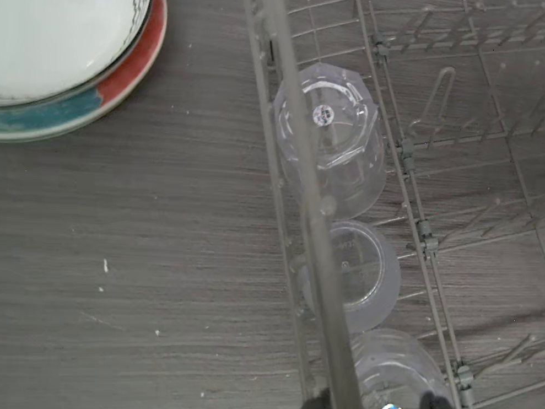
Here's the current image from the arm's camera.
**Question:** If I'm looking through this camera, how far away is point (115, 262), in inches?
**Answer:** Around 13.6 inches.

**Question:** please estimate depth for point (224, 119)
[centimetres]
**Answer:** Around 38.2 centimetres.

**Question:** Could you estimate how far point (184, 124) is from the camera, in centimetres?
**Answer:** Around 38.2 centimetres.

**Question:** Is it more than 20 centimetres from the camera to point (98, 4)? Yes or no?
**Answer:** Yes.

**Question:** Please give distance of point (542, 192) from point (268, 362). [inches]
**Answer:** Around 12.4 inches.

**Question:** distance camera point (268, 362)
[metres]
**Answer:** Around 0.308 metres.

